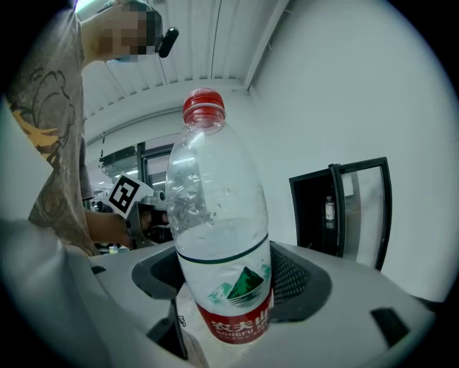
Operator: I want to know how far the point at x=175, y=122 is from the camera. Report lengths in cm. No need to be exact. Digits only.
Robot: 138
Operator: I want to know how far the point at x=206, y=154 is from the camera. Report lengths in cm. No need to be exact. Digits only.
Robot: 7
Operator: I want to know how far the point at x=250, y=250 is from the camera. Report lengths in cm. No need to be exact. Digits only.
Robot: 7
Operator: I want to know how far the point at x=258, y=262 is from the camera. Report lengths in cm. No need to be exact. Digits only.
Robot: 7
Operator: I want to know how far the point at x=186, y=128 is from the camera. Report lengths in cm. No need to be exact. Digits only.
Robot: 8
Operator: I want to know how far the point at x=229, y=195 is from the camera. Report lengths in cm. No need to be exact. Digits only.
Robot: 7
